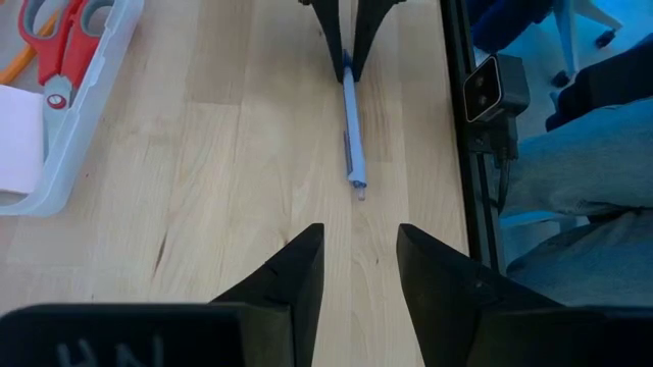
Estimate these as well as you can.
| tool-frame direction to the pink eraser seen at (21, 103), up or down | Up |
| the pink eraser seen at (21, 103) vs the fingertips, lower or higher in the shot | Higher |
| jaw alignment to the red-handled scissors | Left: 21.8cm, up: 6.5cm |
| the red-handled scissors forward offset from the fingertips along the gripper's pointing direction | 17.8cm |
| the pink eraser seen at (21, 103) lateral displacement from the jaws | Left: 23.6cm |
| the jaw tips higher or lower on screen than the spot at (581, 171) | Lower |
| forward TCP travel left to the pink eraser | 14.9cm |
